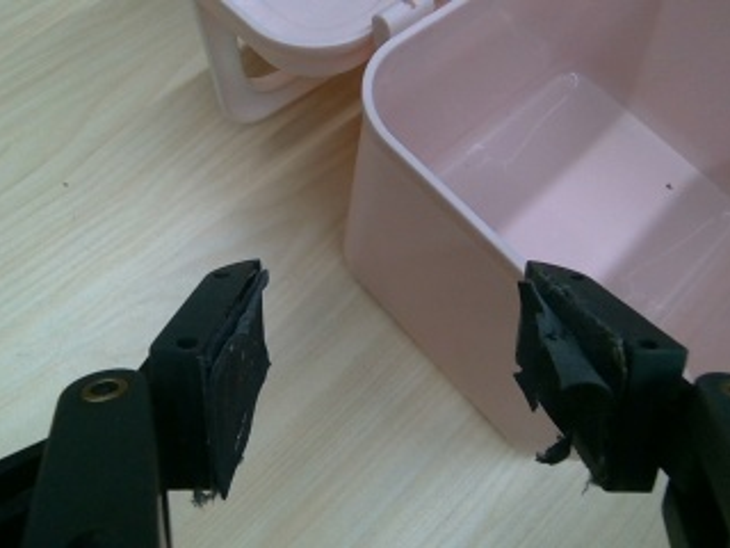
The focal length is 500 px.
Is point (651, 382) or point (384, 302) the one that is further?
point (384, 302)

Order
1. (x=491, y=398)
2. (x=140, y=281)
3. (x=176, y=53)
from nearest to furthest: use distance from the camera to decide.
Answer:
(x=491, y=398)
(x=140, y=281)
(x=176, y=53)

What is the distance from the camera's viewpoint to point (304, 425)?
0.23 meters

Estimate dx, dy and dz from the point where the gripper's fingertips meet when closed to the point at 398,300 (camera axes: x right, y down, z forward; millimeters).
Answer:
(9, 4, 112)

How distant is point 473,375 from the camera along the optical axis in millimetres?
212

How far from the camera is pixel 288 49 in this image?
0.16 m

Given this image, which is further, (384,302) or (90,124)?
(90,124)

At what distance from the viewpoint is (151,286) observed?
0.793 ft

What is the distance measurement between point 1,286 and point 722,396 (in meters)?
0.28

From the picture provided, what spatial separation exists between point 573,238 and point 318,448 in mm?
179

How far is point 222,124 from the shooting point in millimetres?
278

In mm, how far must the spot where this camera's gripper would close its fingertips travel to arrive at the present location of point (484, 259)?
39

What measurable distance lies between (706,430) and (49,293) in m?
0.26

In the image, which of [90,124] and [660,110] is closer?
[90,124]

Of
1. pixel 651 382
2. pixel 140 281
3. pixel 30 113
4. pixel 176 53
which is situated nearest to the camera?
pixel 651 382

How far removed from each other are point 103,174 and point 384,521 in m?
0.22

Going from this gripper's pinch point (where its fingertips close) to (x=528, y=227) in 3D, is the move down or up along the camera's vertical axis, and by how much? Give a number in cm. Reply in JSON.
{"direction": "up", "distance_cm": 3.4}

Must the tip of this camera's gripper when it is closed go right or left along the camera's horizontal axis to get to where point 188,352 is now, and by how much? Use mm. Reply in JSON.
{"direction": "left", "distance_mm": 31}

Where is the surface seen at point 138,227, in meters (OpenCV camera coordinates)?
(-0.117, -0.024, 0.251)

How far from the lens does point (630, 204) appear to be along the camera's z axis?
0.960 feet

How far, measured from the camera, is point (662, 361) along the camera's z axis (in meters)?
0.07

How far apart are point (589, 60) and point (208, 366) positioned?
1.063 ft

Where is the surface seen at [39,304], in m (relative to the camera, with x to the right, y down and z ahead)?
(-0.156, 0.015, 0.232)

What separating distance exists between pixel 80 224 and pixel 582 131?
0.954ft

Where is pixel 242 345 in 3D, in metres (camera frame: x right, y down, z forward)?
(-0.020, 0.012, 0.082)

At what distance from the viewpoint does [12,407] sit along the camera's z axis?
0.708 feet

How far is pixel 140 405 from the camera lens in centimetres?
6.4
